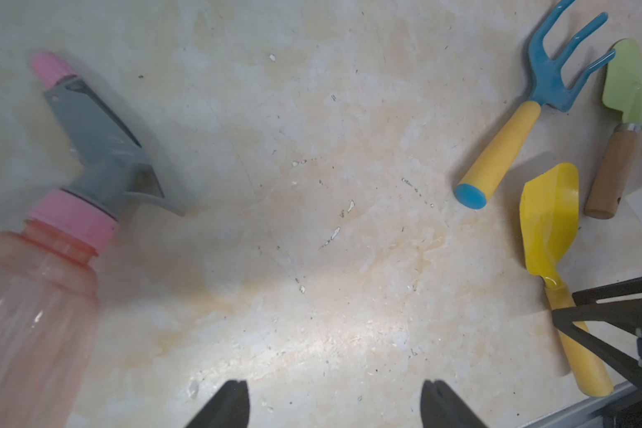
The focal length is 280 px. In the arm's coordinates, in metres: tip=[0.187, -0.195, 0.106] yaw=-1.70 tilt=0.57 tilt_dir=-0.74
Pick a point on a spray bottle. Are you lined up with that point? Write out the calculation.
Spray bottle: at (6, 312)
Where the gripper would land: (276, 307)
Offset right in the picture ~ -0.112 m
Offset up in the picture ~ 0.020 m
Picture right, in the arm's axes = (cos(yaw), sin(yaw)) = (cos(-1.70), sin(-1.70)) = (-0.129, -0.992)
Picture up, in the arm's axes = (-sin(yaw), cos(yaw)) = (0.992, -0.129)
Move = offset right * picture right + offset up * picture up = -0.112 * (-0.129, -0.992) + 0.020 * (0.992, -0.129) = (0.034, 0.109) m
Target = tip + move = (0.187, -0.195) + (0.034, 0.109) = (0.221, -0.086) m
Length of the move = sqrt(0.034**2 + 0.109**2) = 0.114 m
Lined up (within 0.02 m)? 0.114 >= 0.02, so no
